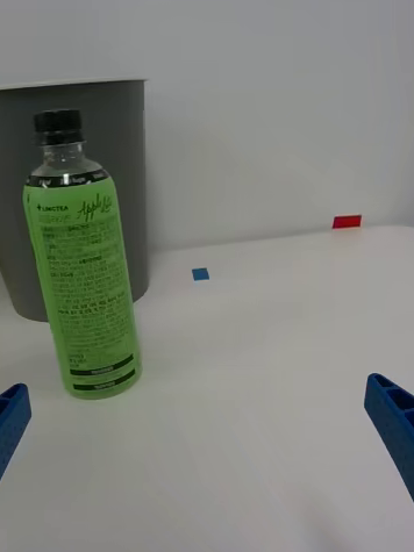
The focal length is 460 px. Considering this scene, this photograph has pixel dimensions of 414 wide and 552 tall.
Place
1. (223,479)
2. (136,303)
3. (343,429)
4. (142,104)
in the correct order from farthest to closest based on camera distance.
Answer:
(136,303), (142,104), (343,429), (223,479)

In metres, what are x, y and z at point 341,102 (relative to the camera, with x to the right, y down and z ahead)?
(0.181, -0.233, 0.607)

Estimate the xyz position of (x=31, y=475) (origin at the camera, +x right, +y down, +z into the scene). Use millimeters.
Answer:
(-108, 123, 282)

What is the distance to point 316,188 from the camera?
654mm

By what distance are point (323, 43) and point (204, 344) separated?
0.42m

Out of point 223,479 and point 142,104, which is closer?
point 223,479

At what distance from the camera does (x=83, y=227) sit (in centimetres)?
29.4

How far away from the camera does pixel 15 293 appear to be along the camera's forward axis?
47.4 cm

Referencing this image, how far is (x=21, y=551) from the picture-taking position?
0.24m

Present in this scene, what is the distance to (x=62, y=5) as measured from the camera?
0.50 metres

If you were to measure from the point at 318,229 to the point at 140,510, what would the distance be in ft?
1.69

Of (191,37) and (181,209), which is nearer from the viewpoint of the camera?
(191,37)

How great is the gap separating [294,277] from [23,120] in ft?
1.09

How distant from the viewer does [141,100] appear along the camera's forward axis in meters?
0.44

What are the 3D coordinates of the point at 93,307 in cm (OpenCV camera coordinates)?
(-7.9, 2.2, 31.6)

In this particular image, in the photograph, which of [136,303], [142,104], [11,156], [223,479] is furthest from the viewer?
[136,303]

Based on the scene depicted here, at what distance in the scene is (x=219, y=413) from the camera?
1.070 ft

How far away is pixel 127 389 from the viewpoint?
356 millimetres

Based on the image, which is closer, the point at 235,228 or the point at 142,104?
the point at 142,104

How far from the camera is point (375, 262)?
563mm

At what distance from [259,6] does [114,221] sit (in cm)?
38.9

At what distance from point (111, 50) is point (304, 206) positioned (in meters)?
0.33

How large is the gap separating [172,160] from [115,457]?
1.345ft
